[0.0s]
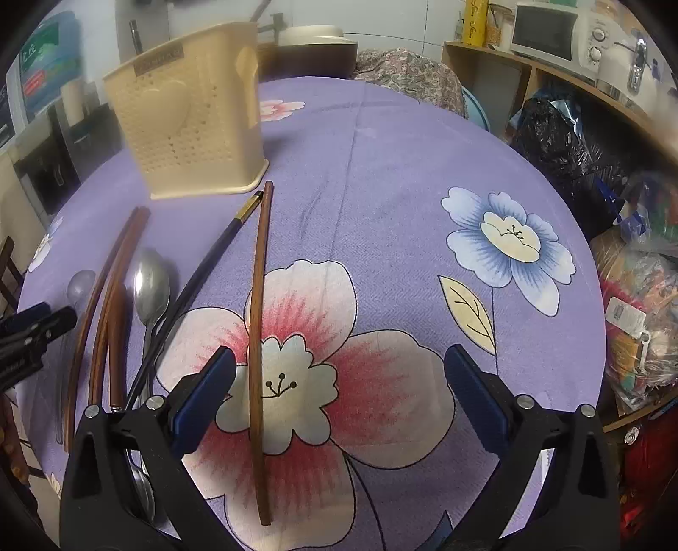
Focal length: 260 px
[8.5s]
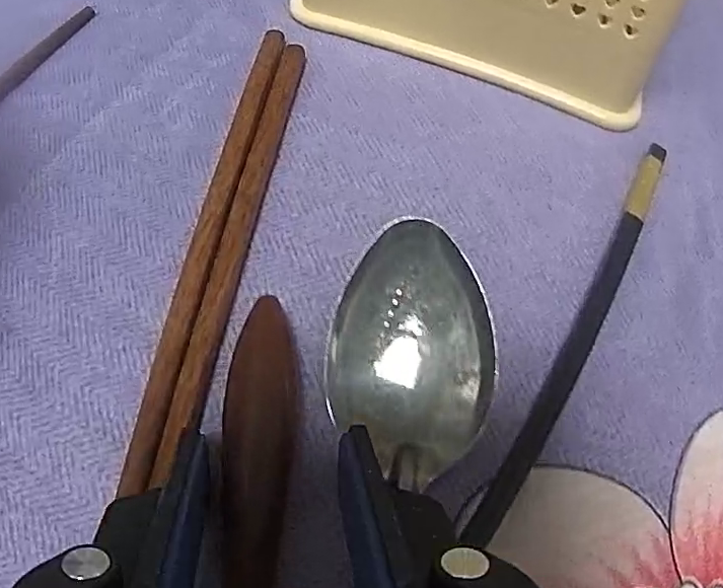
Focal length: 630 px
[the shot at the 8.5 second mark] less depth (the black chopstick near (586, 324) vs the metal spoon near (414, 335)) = The metal spoon.
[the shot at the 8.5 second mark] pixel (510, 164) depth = 18.3 cm.
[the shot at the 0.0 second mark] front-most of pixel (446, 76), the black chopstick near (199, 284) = The black chopstick near (199, 284).
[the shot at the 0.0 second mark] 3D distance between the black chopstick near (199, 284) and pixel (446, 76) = 88.5 cm.
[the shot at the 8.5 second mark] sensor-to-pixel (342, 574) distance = 11.7 cm.
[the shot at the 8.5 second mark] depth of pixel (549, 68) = 19.3 cm.
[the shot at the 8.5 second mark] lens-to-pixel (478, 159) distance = 18.2 cm.
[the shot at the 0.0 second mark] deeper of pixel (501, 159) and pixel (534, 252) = Pixel (501, 159).
